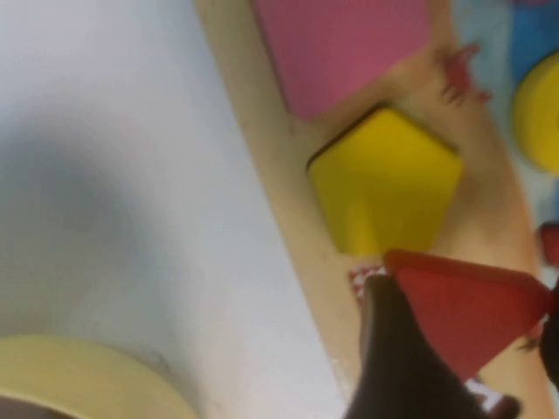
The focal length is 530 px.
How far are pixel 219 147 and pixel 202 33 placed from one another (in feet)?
0.101

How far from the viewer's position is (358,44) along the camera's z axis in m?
0.130

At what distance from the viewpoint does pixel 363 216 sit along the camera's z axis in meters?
0.143

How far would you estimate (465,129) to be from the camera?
0.473 ft

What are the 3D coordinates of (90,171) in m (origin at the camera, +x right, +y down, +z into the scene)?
(-0.052, -0.013, 0.153)

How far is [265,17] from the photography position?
13.0cm

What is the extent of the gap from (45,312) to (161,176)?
0.056m

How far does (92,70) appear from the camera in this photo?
0.146 m

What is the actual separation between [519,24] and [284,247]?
0.086 m

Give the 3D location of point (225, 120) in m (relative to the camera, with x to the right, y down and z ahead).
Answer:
(-0.013, -0.027, 0.148)

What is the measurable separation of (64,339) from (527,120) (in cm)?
14.6

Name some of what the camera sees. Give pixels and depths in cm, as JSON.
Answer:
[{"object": "pink square", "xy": [345, 44], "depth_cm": 13.0}, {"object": "yellow pentagon", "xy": [384, 179], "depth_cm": 14.0}]

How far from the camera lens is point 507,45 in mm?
138

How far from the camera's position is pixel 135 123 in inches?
5.88

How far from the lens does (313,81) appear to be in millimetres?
133
